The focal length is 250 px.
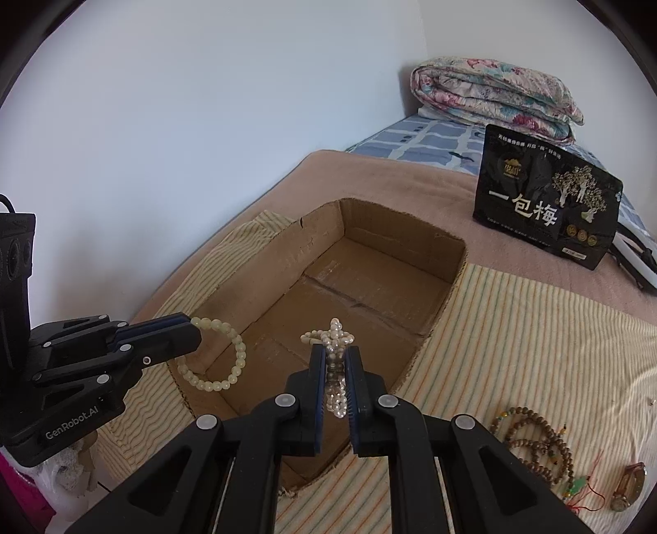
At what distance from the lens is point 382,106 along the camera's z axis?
2.399 feet

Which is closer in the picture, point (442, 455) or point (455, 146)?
point (442, 455)

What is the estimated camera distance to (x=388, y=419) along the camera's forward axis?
0.072 m

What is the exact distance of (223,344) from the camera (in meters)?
0.239

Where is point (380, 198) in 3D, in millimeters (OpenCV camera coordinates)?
(84, -146, 401)

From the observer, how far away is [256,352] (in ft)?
0.770

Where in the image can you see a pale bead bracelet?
(218, 357)

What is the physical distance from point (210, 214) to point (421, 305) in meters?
0.379

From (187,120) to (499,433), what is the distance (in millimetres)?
553

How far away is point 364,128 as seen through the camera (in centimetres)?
69.9

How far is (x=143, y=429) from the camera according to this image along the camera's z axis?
0.194m

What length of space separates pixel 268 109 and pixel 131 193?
0.309 metres

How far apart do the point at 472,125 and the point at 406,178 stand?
0.684 meters

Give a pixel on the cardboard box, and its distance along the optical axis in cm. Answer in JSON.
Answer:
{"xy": [262, 263], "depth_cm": 25.3}

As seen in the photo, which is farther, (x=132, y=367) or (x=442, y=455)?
(x=132, y=367)

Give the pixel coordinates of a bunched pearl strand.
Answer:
(330, 339)

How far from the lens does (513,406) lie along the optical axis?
159 millimetres

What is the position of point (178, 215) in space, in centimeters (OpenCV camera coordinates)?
(-25.1, -11.7, 35.4)

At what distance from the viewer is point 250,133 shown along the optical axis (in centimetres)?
40.3

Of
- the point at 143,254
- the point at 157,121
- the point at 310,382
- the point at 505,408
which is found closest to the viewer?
the point at 310,382
